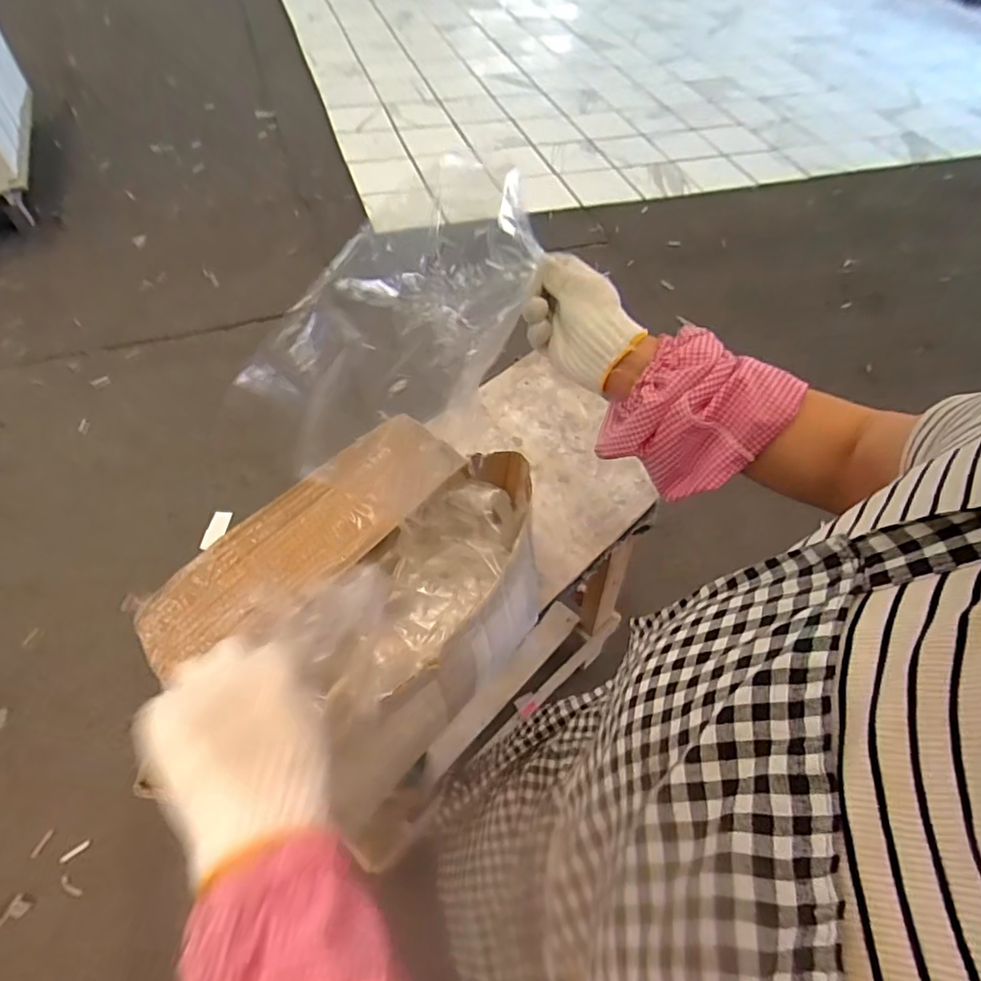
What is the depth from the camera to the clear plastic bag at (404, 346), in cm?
41.1
